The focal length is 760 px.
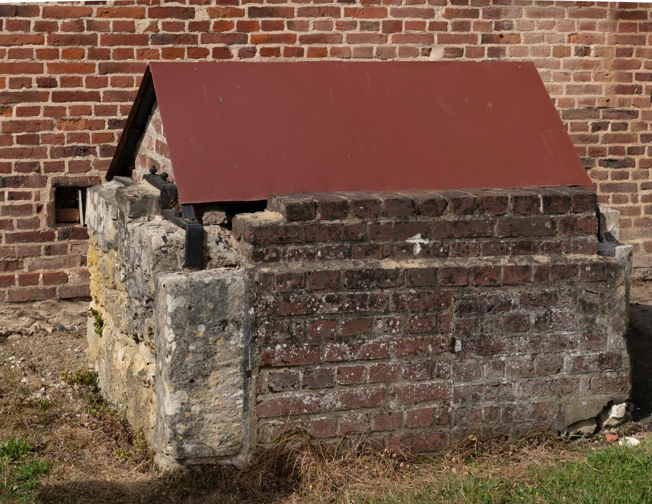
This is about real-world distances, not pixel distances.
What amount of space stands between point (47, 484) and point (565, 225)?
8.17ft

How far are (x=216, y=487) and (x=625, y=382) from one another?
6.28 feet

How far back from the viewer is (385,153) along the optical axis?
353 centimetres

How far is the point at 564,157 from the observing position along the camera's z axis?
3756mm

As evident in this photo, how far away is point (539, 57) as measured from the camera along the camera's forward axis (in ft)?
19.8

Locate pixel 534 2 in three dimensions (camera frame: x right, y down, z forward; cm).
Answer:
(163, -195, 597)

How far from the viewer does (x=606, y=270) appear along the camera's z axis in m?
3.45

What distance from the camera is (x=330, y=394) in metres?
3.18

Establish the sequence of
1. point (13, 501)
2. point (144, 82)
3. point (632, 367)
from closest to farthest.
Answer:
point (13, 501) < point (144, 82) < point (632, 367)

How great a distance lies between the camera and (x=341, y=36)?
18.8 feet

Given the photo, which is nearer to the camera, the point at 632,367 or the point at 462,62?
the point at 462,62

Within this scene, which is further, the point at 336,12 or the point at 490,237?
the point at 336,12

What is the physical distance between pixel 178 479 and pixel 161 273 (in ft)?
2.71

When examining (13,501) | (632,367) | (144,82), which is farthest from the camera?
(632,367)

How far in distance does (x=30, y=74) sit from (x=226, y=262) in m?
2.87

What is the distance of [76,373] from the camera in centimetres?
445

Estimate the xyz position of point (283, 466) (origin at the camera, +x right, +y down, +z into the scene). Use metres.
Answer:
(-0.17, 0.87, 3.11)

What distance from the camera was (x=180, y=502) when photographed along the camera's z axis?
2979 mm

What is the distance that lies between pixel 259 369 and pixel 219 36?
3183mm

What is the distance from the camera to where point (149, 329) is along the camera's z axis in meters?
3.34

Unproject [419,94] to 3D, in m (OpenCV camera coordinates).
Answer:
(0.46, -0.78, 3.78)

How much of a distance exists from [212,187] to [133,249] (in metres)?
0.51
